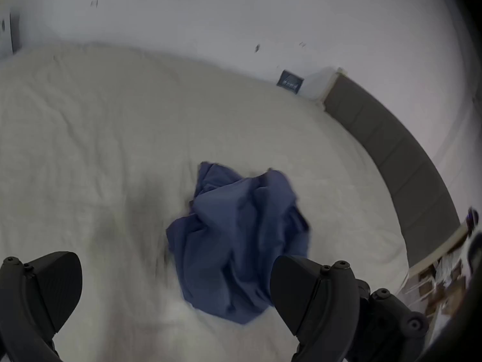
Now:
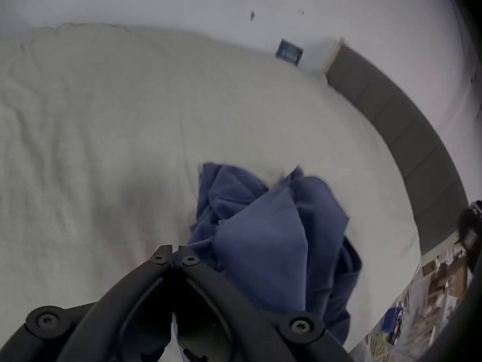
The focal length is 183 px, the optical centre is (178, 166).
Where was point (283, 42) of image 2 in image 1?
[285, 72]
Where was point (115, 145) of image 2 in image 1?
[140, 145]
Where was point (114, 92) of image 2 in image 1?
[138, 108]
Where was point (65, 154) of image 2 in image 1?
[103, 147]
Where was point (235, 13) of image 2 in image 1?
[242, 44]
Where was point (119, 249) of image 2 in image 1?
[139, 211]
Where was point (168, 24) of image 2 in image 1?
[182, 51]
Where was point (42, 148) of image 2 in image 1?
[85, 141]
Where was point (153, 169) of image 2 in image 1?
[166, 164]
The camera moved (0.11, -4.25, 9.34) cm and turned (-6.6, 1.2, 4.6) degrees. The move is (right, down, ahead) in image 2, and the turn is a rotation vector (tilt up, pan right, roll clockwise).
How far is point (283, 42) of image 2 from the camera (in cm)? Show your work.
Same point in image 1: (285, 72)
Lens distortion: too large to triangulate
Depth ~ 78.0 cm
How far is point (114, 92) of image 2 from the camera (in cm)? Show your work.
Same point in image 1: (138, 108)
Lens distortion: too large to triangulate
Depth ~ 29.8 cm
